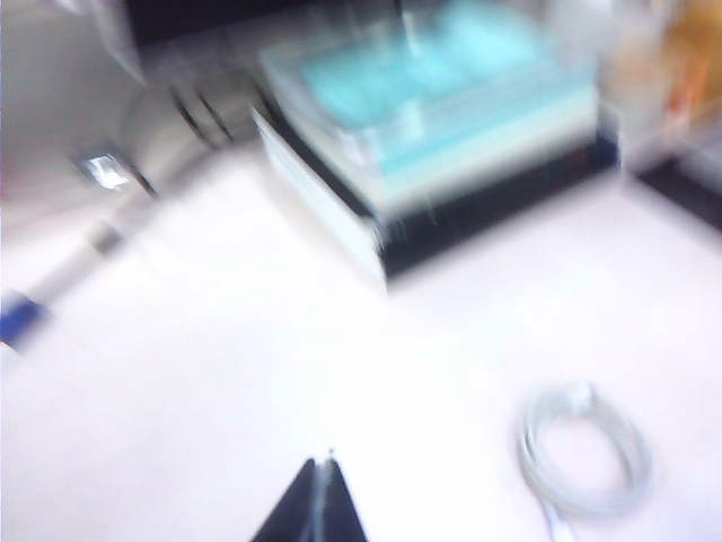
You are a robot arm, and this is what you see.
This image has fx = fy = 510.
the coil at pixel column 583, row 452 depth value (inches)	13
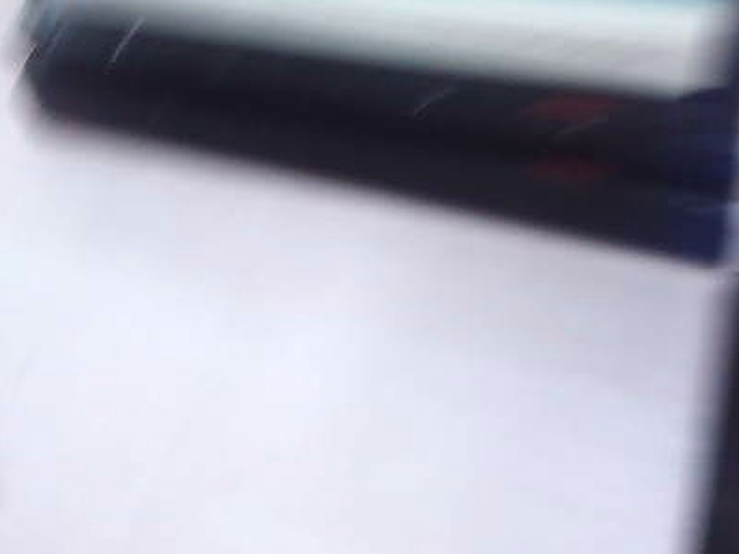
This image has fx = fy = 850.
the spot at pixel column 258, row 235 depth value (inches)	13
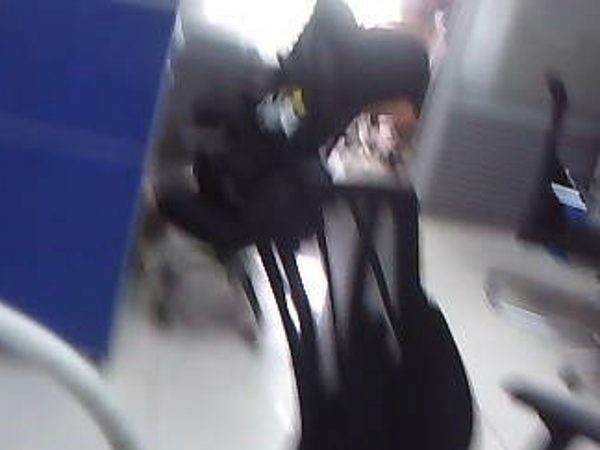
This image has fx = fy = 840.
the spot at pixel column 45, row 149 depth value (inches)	95
